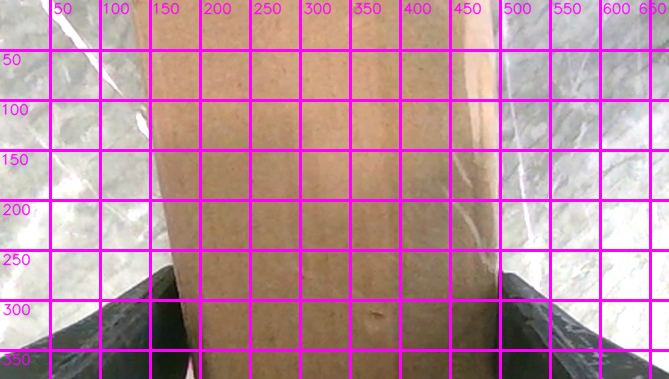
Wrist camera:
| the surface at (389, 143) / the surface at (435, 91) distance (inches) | 0.5 |
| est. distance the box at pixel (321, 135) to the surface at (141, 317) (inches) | 1.7 |
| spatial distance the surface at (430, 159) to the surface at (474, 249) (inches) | 0.8 |
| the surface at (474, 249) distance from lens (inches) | 4.9 |
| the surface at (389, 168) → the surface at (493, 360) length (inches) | 1.8 |
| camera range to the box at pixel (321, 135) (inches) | 4.6 |
